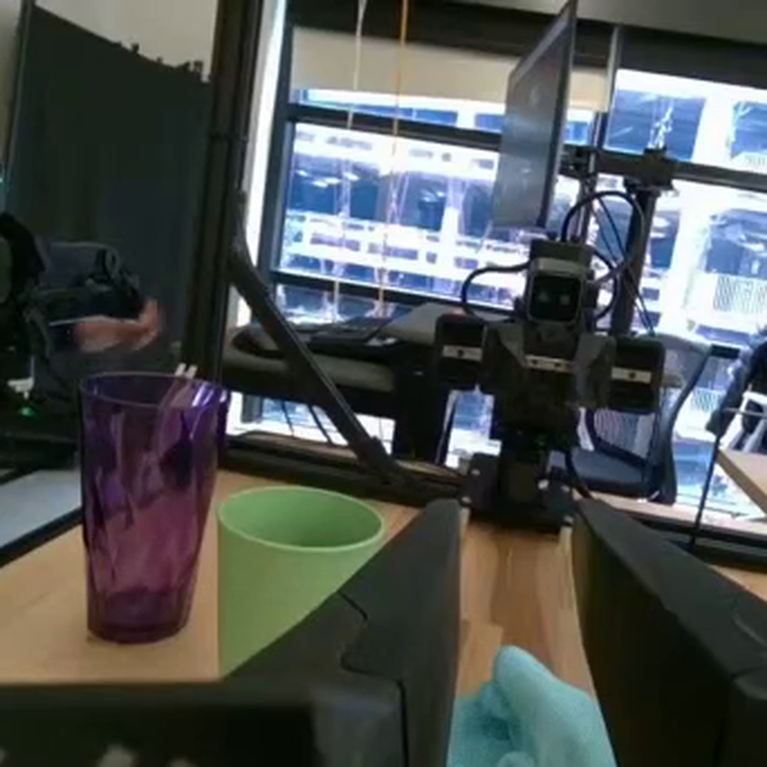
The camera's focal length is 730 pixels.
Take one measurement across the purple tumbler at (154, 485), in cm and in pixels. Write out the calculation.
Physical size ≈ 17.2 cm
Endpoints: (154, 375), (154, 640)
Size in the image = 640 − 375 = 265 px
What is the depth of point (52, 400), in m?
0.864
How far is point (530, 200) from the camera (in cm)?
119.0
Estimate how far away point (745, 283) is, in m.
3.805
